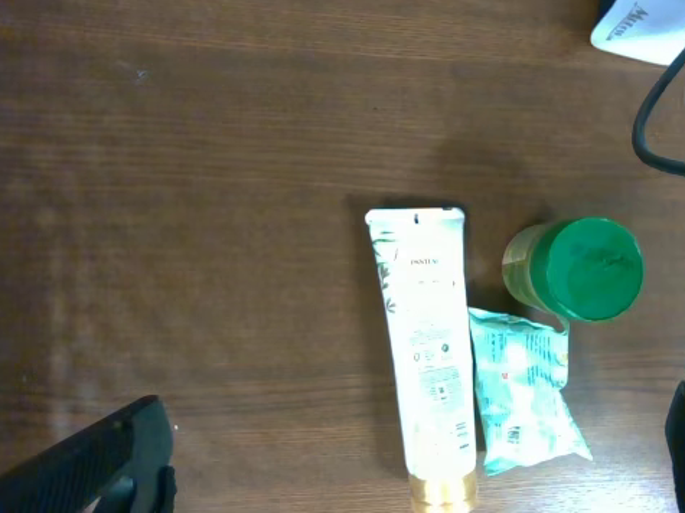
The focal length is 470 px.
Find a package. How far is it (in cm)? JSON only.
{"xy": [532, 434], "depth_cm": 33.9}
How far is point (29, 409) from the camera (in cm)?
32.0
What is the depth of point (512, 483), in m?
0.366
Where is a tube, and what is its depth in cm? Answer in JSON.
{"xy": [417, 234], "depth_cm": 34.0}
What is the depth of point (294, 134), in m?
0.350
